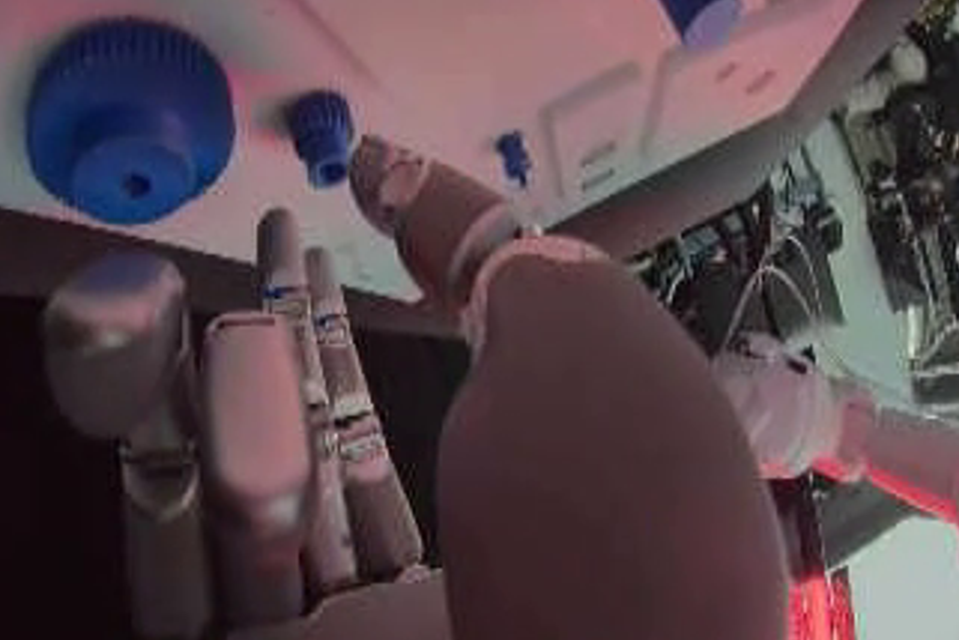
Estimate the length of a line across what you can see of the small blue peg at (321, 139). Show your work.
Actual size ≈ 2.1 cm
Edges: (293, 149), (353, 129)
Apparent size = √((353 - 293)² + (149 - 129)²) = 63 px
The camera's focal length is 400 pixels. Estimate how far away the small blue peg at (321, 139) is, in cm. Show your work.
Distance from the camera = focal length × actual size / apparent size = 400 × 2.1 / 63 = 13.3 cm
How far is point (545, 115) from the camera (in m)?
0.183
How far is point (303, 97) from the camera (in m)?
0.124
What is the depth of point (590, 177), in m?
0.255
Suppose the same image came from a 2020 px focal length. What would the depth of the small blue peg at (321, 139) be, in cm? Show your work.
Distance from the camera = focal length × actual size / apparent size = 2020 × 2.1 / 63 = 67.3 cm
